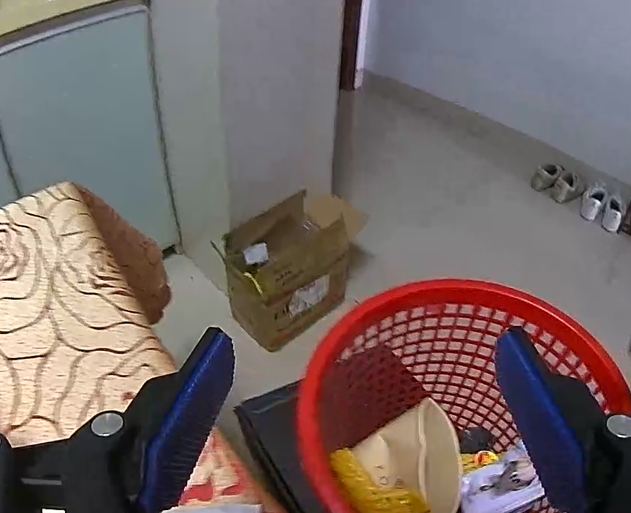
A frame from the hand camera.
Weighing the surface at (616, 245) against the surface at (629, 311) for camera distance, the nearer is the surface at (629, 311).
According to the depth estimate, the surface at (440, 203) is 1.52 m from the camera.
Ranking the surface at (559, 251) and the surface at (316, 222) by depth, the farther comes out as the surface at (559, 251).
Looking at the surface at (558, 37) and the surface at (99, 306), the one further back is the surface at (558, 37).
